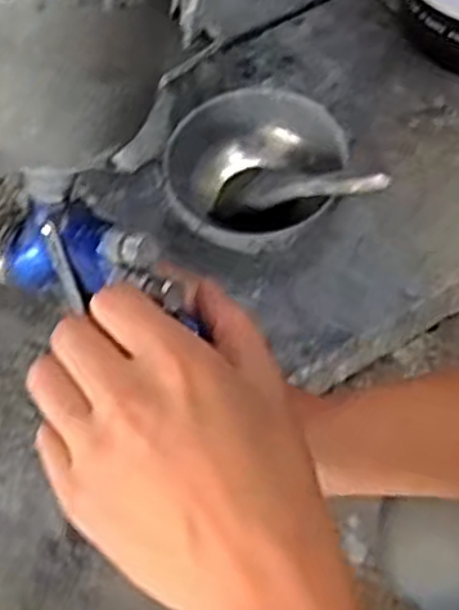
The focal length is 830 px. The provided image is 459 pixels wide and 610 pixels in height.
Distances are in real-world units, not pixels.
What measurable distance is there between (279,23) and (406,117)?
0.653 feet

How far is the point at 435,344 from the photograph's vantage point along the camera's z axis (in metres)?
0.806

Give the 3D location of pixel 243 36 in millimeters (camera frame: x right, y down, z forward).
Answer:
(18, -324, 964)

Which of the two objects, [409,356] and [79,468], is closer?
[79,468]

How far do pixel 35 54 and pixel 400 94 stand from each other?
2.275ft

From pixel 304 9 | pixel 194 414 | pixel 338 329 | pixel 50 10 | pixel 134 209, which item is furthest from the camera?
pixel 304 9

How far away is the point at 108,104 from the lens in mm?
308

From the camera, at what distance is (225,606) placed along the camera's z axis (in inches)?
11.92

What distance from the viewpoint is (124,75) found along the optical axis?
0.299 metres

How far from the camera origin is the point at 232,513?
298 mm

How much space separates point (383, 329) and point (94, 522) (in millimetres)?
493

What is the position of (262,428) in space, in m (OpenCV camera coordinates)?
(0.012, 0.044, 0.321)

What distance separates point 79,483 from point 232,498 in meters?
0.056

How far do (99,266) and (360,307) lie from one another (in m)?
0.432

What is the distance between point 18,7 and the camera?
0.258 m

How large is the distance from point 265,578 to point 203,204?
1.819 feet

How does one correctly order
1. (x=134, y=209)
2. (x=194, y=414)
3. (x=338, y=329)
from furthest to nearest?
(x=134, y=209) → (x=338, y=329) → (x=194, y=414)

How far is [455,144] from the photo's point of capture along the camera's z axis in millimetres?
853

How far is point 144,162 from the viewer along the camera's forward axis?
0.877 meters

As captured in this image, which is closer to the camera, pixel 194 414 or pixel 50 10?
pixel 50 10

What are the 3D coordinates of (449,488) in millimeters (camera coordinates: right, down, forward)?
(96, 78, 384)

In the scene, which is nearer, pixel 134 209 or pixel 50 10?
pixel 50 10

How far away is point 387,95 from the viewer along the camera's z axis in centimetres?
90.7
